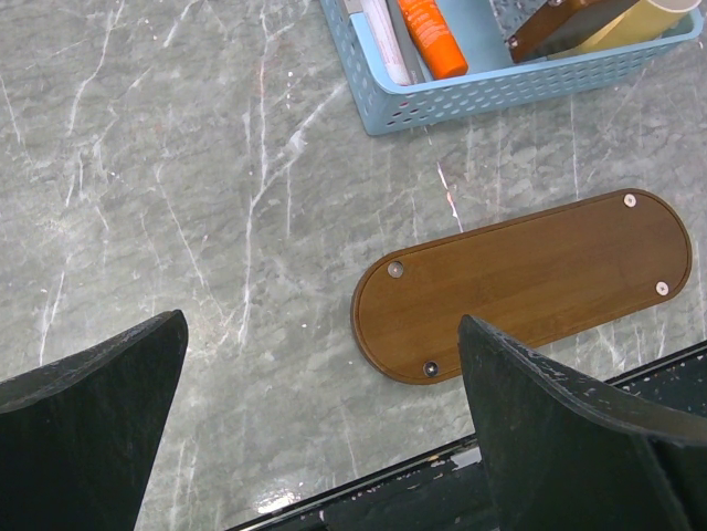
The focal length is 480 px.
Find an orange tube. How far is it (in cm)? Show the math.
Location: (430, 33)
Edges: (417, 45), (448, 28)
Apparent size = √((448 - 417)² + (45 - 28)²) = 35 px
True size ≈ 2.9 cm
Distance = focal length × true size / apparent size = 480 × 2.9 / 35 = 39.8 cm
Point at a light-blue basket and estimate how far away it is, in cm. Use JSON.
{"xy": [498, 85], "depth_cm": 36.1}
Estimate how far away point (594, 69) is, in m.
0.390
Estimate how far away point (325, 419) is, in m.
0.349
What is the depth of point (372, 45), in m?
0.324
